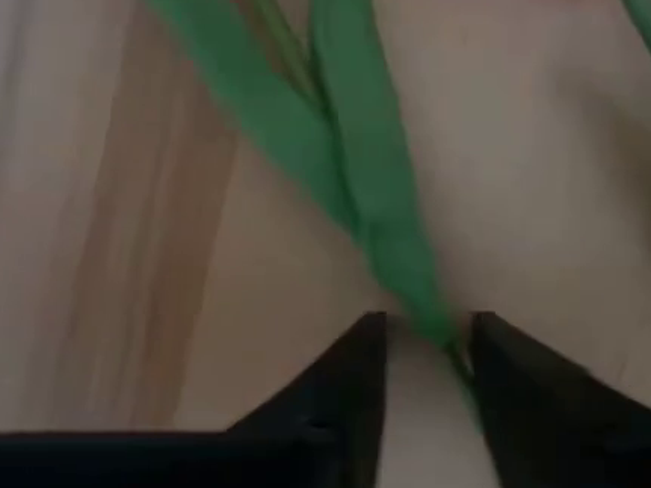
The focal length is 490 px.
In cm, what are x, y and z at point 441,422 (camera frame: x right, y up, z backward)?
(2.5, -3.9, -10.3)

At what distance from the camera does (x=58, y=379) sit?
0.12 meters

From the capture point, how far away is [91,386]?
11.4 cm

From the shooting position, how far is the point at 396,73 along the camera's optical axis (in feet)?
0.33

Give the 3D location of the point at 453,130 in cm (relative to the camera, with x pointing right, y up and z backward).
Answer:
(2.7, 2.4, -10.1)

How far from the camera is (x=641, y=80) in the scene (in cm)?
9.5

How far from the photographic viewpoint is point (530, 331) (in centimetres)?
10.2

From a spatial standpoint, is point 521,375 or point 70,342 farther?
point 70,342

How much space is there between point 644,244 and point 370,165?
6.2 cm

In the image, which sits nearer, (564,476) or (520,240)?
(564,476)

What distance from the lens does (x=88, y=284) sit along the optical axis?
112 mm

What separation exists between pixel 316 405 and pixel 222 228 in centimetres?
5.1

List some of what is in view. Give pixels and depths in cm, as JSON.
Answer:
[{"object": "leaf", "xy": [363, 188], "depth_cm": 9.6}]

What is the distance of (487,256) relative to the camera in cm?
10.2

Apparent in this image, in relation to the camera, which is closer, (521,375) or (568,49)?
(521,375)

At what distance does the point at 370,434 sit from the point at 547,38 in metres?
0.09

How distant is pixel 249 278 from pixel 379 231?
29 millimetres

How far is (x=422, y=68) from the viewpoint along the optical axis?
100mm
